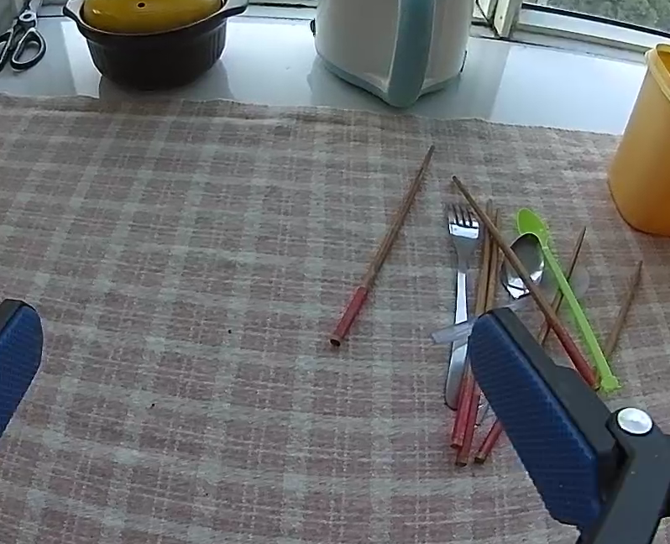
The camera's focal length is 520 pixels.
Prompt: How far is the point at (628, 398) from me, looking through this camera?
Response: 33.9 centimeters

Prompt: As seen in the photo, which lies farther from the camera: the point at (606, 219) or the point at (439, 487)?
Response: The point at (606, 219)

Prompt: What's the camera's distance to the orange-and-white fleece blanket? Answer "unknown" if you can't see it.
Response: unknown

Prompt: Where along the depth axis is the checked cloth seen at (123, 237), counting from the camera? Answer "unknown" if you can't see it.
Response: 37.4 centimeters

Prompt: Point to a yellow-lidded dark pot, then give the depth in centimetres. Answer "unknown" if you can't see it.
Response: (155, 25), 42.0 centimeters

